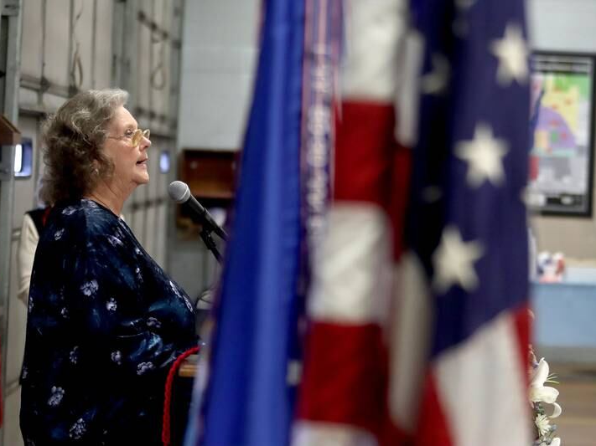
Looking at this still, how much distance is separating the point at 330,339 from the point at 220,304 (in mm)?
145

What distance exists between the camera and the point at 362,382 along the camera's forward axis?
188 centimetres

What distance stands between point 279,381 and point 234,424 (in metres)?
0.07

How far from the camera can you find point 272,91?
1926mm

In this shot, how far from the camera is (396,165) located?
1880mm

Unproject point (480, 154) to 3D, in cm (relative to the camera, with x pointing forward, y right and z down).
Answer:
(180, 20, -7)

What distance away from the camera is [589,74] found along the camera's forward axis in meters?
17.3

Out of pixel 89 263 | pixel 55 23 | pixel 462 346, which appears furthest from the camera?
pixel 55 23

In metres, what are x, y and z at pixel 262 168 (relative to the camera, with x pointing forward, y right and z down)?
(1.91, -0.04, -0.06)

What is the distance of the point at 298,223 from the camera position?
191 cm

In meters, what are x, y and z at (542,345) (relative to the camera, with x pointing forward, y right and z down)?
(14.39, 2.11, 1.05)

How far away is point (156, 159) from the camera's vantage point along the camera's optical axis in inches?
596

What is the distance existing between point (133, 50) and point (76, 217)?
8.57 meters

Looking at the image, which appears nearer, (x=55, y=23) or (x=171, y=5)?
(x=55, y=23)

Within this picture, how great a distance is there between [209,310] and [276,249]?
2.28m

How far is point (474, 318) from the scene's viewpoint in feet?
5.93

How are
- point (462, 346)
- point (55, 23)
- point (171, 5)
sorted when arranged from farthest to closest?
point (171, 5) → point (55, 23) → point (462, 346)

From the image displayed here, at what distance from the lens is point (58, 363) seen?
12.3ft

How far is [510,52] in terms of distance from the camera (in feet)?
6.18

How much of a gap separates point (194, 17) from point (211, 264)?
104 inches

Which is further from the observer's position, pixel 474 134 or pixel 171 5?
pixel 171 5

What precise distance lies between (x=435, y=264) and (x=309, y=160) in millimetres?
196
